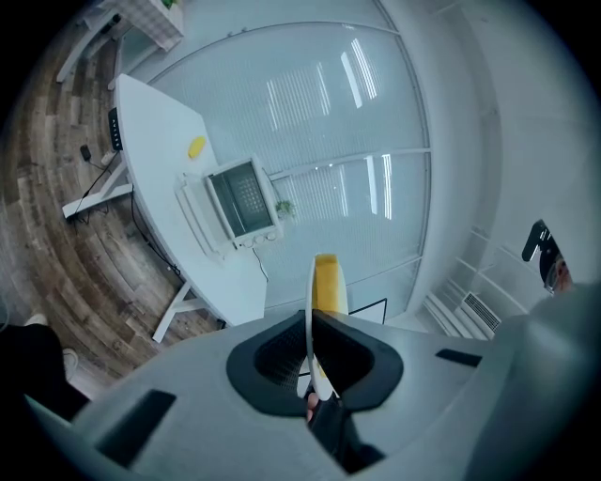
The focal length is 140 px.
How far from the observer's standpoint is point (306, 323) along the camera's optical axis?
9.5cm

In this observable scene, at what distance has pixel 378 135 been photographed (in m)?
0.769

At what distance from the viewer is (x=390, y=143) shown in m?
0.797

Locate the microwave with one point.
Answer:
[238,200]

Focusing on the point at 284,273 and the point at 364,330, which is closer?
the point at 364,330

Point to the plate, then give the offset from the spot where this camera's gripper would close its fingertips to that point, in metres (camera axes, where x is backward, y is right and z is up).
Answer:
(308, 324), offset (0.015, -0.005, -0.007)

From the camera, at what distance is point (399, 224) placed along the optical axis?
1.115 m

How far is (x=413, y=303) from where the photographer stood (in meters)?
1.797

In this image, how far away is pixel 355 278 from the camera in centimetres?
132.6

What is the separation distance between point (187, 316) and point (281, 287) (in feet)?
2.854

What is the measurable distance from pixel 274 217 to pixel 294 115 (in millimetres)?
640

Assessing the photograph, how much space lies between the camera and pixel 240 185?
2.610 ft

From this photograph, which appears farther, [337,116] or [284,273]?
[284,273]

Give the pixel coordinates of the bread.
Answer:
(326, 280)

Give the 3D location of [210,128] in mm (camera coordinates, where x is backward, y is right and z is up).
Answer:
(-623, -557, 683)

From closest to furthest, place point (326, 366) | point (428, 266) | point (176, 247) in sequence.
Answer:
point (326, 366)
point (176, 247)
point (428, 266)

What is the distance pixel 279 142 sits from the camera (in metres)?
0.737

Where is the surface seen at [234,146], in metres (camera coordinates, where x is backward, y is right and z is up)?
(-0.704, -0.415, 0.573)

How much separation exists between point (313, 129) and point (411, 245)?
1386 mm

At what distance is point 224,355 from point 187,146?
0.765 metres
